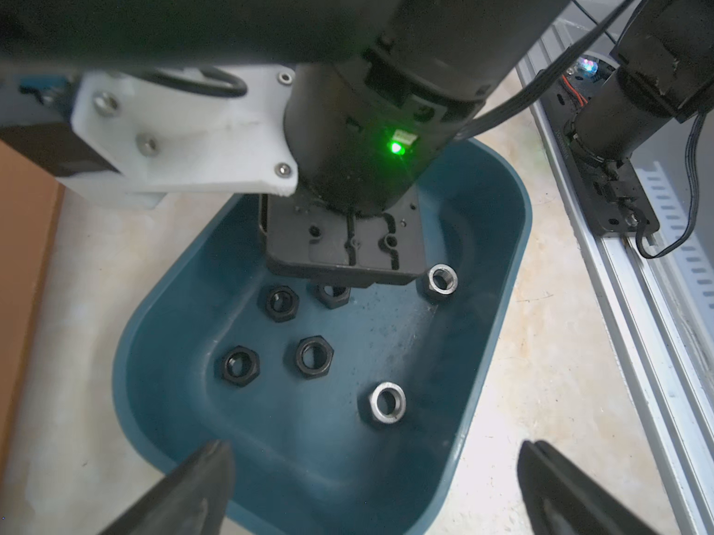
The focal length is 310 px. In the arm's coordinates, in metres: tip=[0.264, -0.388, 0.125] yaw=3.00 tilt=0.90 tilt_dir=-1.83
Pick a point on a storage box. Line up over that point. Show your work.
Storage box: at (294, 440)
Spot straight below the gripper: (341, 436)
Error right in the image ≈ -0.029 m
Error up in the image ≈ -0.002 m
Image right, in the arm's axes = (cos(yaw), sin(yaw)) = (cos(3.00), sin(3.00)) = (-0.990, 0.141)
Image up, in the arm's axes = (-sin(yaw), cos(yaw)) = (-0.141, -0.990)
Move = error right × image right + error up × image up = -0.029 × (-0.990, 0.141) + (-0.002) × (-0.141, -0.990) = (0.029, -0.002) m
New position = tip + move = (0.264, -0.388) + (0.029, -0.002) = (0.293, -0.390) m
Distance to move = √(0.029² + (-0.002)²) = 0.029 m
Lined up before moving (within 0.02 m)? 0.029 ≥ 0.02, so no
